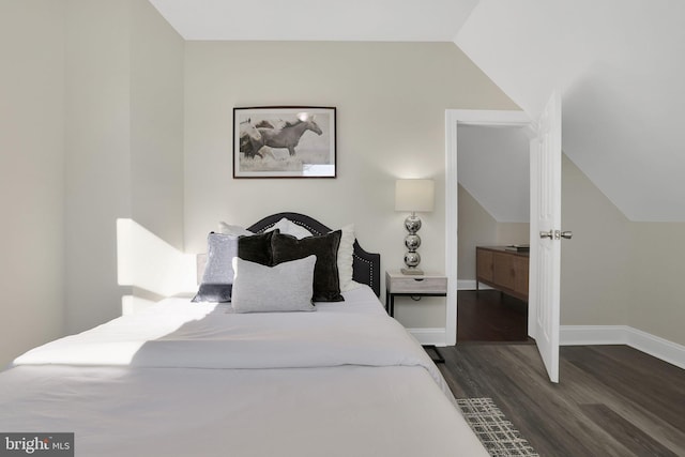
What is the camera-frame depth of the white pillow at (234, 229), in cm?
315.0
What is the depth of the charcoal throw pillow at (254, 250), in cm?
273.8
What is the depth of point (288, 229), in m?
3.296
